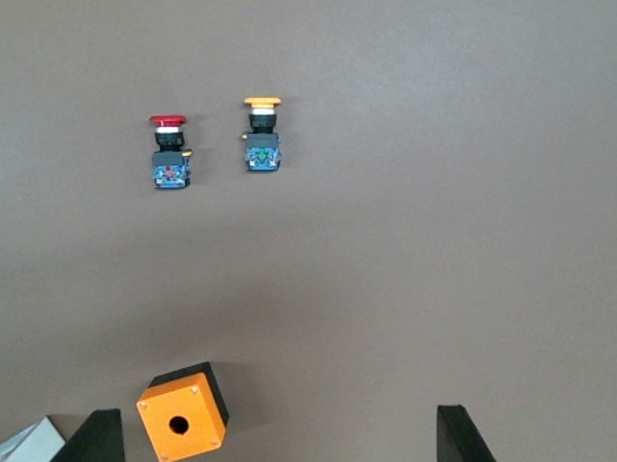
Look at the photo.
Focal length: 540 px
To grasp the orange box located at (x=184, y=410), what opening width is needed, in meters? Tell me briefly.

The true width of the orange box located at (x=184, y=410) is 0.088 meters.

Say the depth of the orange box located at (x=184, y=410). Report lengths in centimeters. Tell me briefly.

The z-distance from the camera to the orange box located at (x=184, y=410) is 57.2 centimeters.

